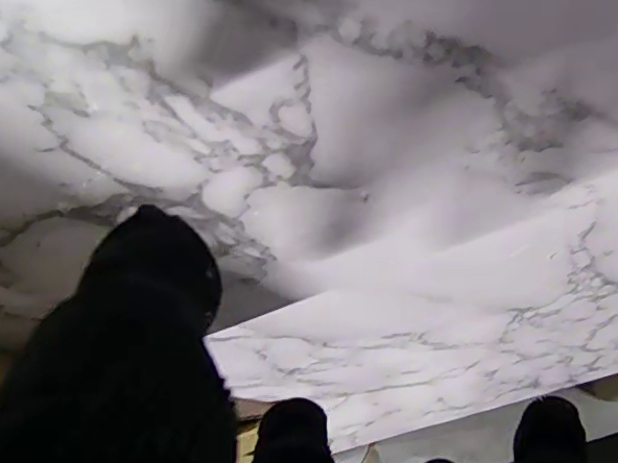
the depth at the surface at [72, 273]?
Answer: 0.196 metres.
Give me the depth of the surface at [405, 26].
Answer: 0.122 metres.
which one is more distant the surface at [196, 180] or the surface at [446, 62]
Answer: The surface at [196, 180].
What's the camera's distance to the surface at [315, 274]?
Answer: 0.220 metres.
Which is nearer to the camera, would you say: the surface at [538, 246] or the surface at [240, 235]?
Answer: The surface at [240, 235].
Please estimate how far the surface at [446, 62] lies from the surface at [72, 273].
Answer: 0.133 metres.
